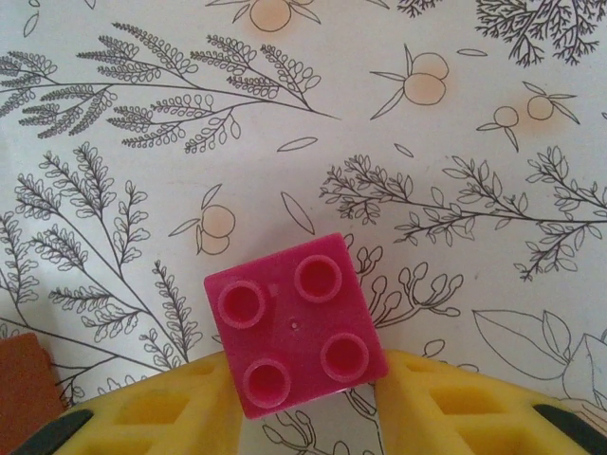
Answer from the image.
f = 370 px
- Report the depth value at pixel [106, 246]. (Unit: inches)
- 4.0 in
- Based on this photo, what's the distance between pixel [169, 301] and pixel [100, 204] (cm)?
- 3.4 cm
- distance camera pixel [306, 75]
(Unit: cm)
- 10.1 cm
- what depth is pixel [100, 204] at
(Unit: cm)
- 10.3 cm
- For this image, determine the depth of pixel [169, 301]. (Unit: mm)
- 99 mm
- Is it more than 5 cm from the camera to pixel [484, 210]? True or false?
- true
